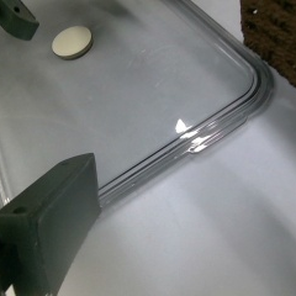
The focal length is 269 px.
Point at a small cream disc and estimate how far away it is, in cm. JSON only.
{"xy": [73, 41], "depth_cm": 22.6}
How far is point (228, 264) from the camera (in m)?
0.13
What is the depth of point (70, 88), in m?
0.21
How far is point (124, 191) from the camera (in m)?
0.16
